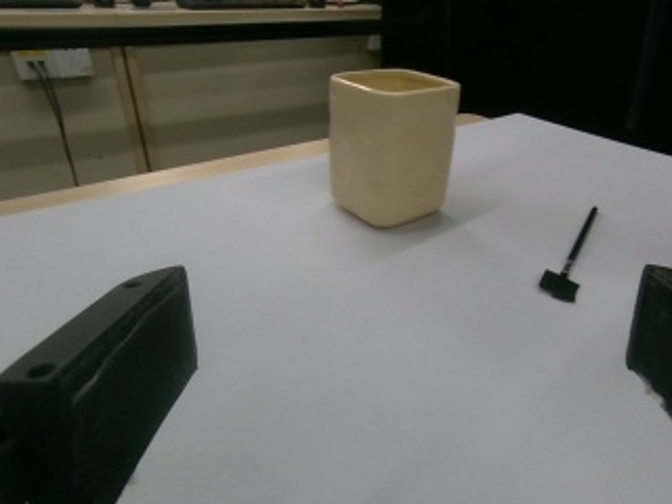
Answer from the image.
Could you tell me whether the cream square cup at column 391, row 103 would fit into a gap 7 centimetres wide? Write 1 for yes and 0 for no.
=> 0
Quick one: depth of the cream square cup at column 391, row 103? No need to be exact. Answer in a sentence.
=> In camera coordinates, the cream square cup at column 391, row 103 has a depth of 32 centimetres.
